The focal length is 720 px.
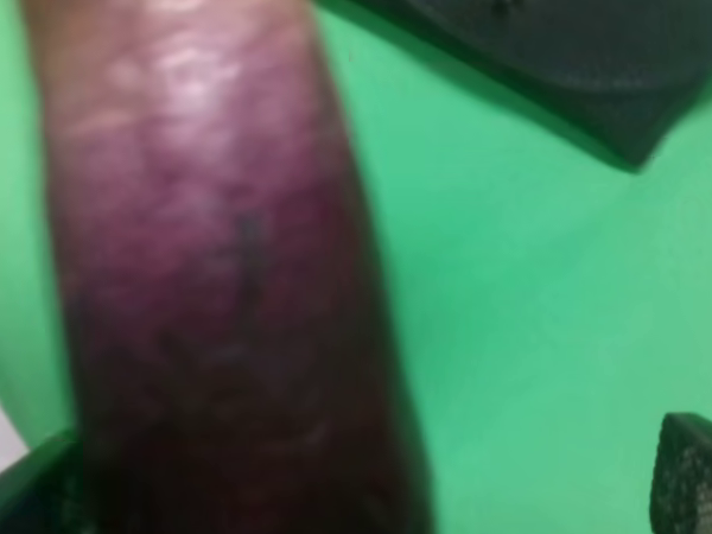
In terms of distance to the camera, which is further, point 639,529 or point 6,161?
point 639,529

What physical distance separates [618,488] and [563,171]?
0.138 metres

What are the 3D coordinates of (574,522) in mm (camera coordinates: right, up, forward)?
(94, -110, 315)

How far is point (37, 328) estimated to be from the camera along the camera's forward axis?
0.975ft

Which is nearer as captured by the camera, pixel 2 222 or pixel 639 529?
pixel 2 222

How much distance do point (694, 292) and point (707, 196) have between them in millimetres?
40

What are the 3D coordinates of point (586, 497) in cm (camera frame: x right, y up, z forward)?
(9.9, -9.9, 31.4)

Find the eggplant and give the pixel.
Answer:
[220,284]

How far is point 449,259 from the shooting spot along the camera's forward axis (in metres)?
0.298

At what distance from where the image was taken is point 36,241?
29.3cm

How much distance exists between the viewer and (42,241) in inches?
11.53

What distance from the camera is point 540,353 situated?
0.998 ft

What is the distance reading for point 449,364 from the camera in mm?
304

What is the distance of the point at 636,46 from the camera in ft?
0.849

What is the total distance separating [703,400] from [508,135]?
0.459ft

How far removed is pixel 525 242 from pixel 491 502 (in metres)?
0.113

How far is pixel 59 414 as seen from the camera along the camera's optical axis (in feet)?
0.992
